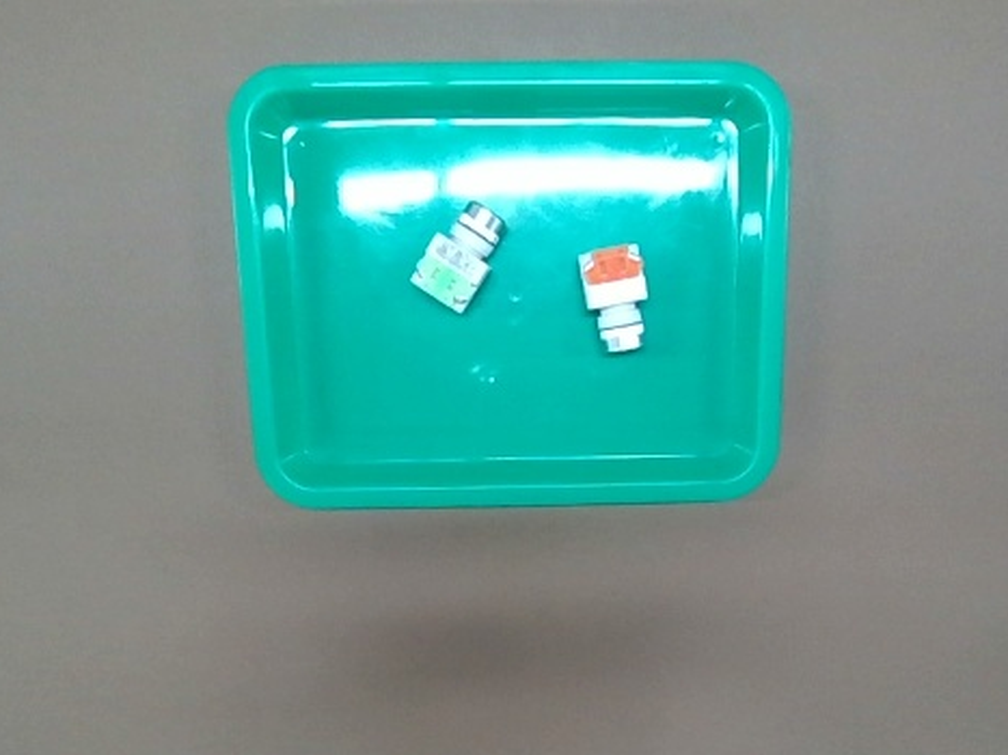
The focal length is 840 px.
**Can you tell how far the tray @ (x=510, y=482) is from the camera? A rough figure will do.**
0.54 meters

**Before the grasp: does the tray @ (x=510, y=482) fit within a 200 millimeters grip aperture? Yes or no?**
no

